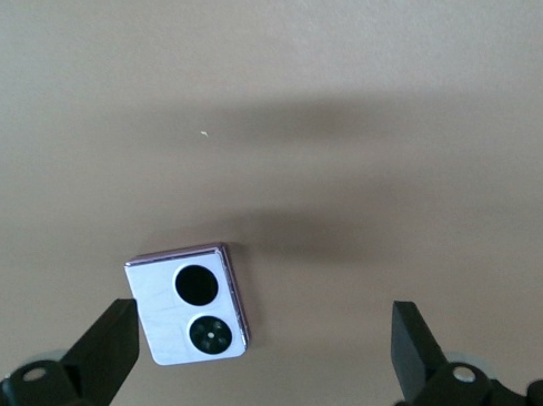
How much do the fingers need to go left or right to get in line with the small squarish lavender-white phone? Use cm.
left 6.7 cm

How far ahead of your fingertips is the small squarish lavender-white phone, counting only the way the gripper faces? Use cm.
approx. 13.7 cm

